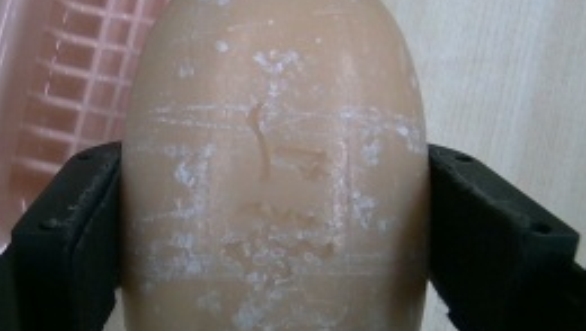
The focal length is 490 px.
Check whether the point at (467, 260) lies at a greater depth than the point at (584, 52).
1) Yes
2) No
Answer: 2
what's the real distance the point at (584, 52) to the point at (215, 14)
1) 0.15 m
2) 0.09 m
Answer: 1
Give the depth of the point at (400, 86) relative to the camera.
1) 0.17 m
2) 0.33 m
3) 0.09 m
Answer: 3
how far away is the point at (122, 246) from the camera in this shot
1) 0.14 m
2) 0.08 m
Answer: 2
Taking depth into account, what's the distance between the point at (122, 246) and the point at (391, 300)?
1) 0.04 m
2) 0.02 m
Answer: 1
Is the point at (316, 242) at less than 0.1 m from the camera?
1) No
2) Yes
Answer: 2
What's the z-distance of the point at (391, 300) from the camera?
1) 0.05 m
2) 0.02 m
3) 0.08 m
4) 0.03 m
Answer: 3
